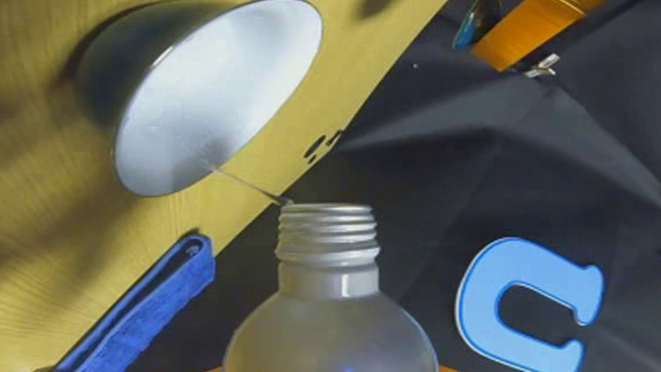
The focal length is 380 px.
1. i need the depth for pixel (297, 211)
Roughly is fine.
About 0.10m.
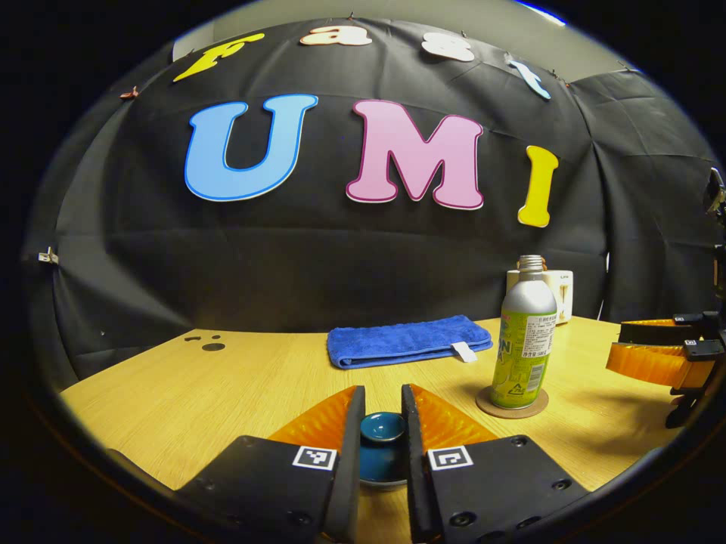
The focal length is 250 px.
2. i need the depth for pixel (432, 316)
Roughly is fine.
About 0.63m.
